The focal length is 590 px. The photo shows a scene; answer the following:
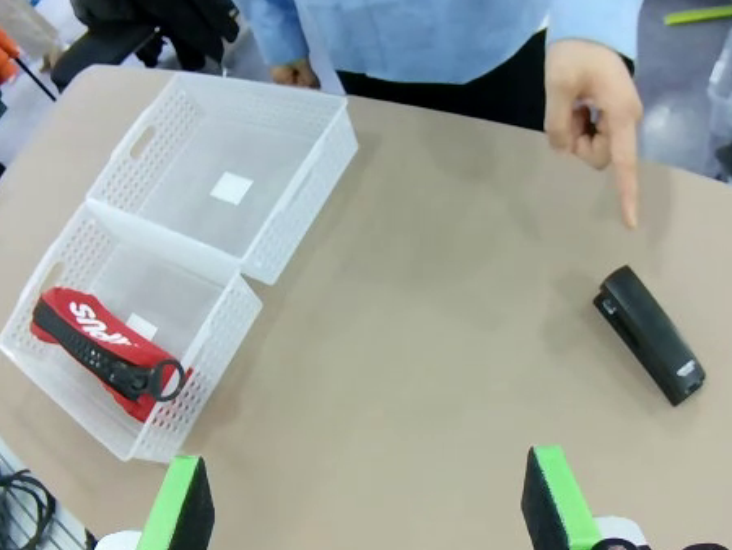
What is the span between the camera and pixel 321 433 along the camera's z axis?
52.4 cm

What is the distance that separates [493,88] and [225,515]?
0.618 metres

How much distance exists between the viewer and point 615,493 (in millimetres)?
418

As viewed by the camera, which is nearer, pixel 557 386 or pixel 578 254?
pixel 557 386

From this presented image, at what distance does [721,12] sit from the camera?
167.9 cm

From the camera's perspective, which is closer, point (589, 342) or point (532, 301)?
point (589, 342)

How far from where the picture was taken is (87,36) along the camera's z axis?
2.170m

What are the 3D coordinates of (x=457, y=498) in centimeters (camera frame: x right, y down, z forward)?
(7.6, 18.3, 45.8)

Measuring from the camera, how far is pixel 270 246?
1.910 feet

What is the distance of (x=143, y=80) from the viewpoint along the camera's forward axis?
0.903 m

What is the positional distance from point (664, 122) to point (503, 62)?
1.149m

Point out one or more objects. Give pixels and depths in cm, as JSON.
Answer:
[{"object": "stapler", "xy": [649, 332], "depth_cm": 42.5}]

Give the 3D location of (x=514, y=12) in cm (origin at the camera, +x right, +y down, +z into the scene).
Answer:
(17.6, -31.2, 63.9)

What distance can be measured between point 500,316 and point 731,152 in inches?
32.04

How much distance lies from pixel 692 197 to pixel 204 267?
1.656 feet

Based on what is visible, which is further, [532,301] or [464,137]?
[464,137]

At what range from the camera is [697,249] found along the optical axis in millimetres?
485

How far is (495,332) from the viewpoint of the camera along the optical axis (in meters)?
0.515
